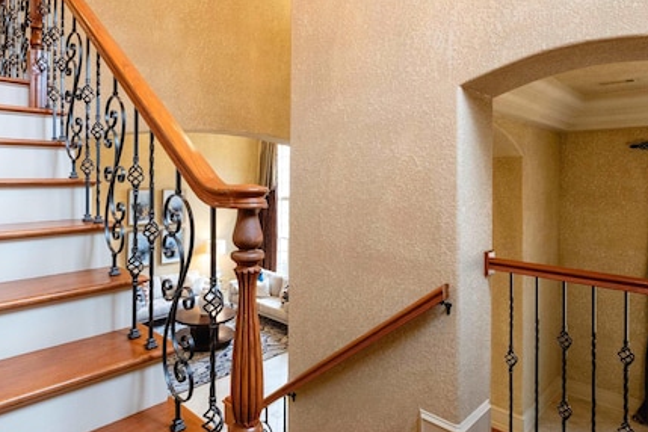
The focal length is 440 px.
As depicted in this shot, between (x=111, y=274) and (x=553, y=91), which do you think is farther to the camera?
(x=553, y=91)

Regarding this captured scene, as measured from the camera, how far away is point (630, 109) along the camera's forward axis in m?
4.67

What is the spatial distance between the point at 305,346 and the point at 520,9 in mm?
2309

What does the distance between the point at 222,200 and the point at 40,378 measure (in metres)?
0.78

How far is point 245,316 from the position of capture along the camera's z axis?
1.11m

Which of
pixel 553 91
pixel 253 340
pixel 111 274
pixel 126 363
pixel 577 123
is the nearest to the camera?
pixel 253 340

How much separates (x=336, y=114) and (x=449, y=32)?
2.68 ft

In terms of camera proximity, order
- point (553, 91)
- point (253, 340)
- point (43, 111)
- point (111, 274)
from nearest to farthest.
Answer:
point (253, 340) < point (111, 274) < point (43, 111) < point (553, 91)

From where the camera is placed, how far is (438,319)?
2.32m

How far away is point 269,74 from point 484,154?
2.93 m

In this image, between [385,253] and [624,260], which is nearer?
[385,253]

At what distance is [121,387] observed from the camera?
1.36 metres

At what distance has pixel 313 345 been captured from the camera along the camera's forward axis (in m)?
2.98

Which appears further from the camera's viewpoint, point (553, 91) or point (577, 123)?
point (577, 123)

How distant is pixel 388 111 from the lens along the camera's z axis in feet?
8.03

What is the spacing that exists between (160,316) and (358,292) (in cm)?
534

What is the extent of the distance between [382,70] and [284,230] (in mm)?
6676

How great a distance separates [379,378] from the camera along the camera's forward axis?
2.61 metres

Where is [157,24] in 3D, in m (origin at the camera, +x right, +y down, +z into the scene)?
(-1.49, -1.71, 3.64)

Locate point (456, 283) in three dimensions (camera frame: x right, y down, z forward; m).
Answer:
(0.64, 0.32, 2.25)

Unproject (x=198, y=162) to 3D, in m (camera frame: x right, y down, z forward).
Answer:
(-0.35, -0.15, 1.16)

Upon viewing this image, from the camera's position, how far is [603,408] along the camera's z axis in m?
5.45

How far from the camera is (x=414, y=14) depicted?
2.29 meters
